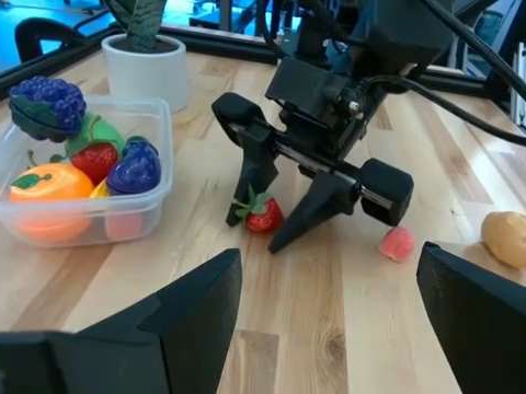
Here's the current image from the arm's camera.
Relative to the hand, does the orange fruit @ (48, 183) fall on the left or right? The lateral correction needed for the orange fruit @ (48, 183) is to the left.
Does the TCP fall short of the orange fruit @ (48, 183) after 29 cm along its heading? No
